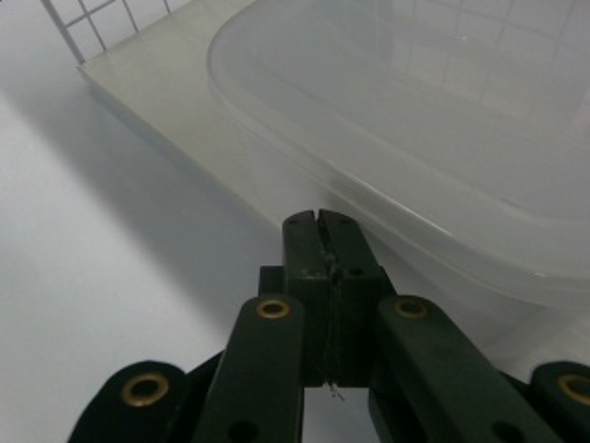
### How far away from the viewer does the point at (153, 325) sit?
In this image, the depth of the point at (153, 325) is roughly 0.155 m.

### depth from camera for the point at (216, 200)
The image puts the point at (216, 200) at a depth of 0.185 m.

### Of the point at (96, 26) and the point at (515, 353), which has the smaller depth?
Of the point at (96, 26) and the point at (515, 353), the lower depth value goes to the point at (515, 353).

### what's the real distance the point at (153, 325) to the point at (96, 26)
The estimated distance from the point at (96, 26) to the point at (153, 325) is 0.239 m.

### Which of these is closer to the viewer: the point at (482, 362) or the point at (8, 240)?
Of the point at (482, 362) and the point at (8, 240), nearest the camera position is the point at (482, 362).

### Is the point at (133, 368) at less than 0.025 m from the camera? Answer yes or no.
No.

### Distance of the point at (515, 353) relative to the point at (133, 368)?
Going straight from the point at (133, 368) to the point at (515, 353) covers 0.110 m.

